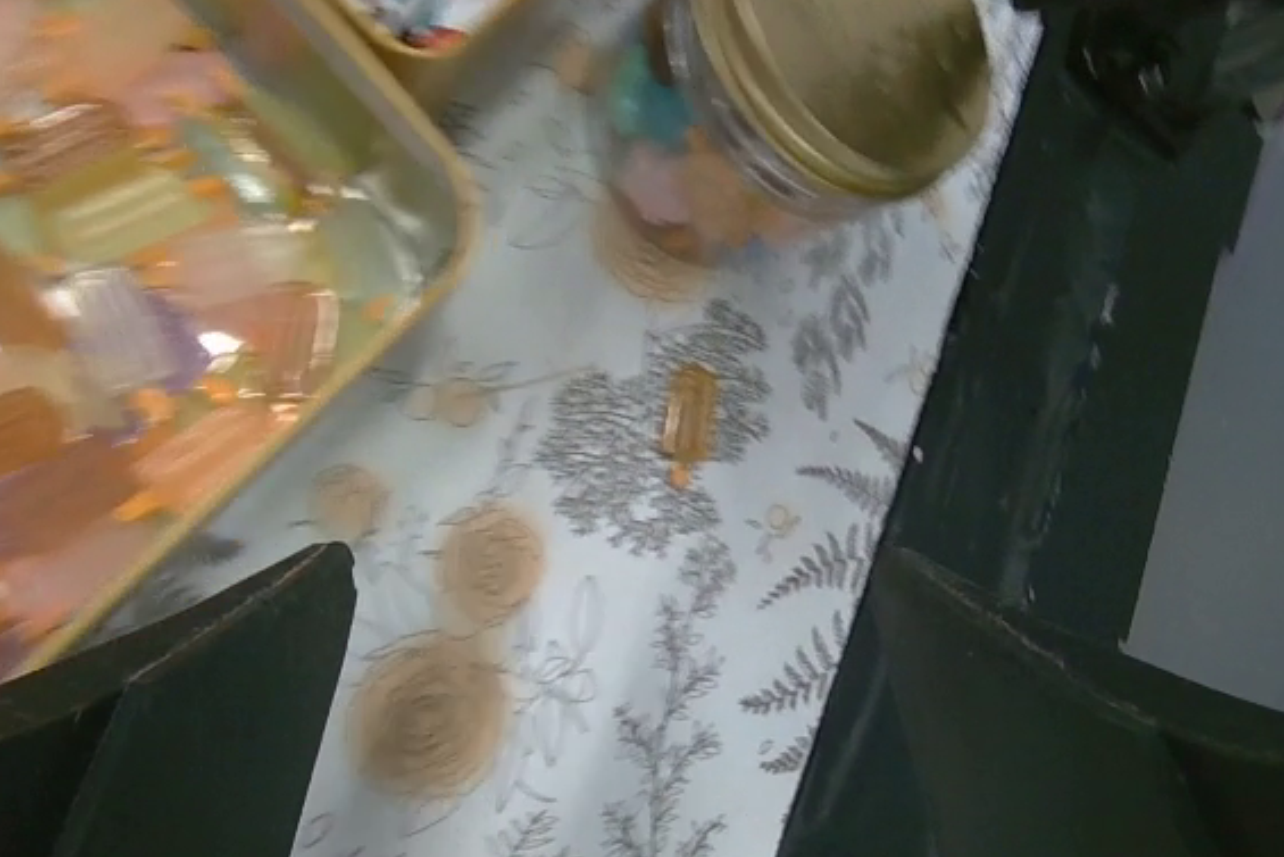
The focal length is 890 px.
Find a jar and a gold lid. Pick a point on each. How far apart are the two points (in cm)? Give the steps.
Jar: at (798, 87), depth ≈ 19.3 cm
Gold lid: at (837, 26), depth ≈ 20.3 cm
Difference in the image plane ≈ 2.1 cm
Depth difference = 20.3 − 19.3 = 1.0 cm
Distance = √(difference in the image plane² + depth difference²) = √(2.1² + 1.0²) = 2.3 cm
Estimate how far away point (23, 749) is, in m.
0.07
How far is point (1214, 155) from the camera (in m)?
0.38
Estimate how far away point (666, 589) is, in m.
0.25
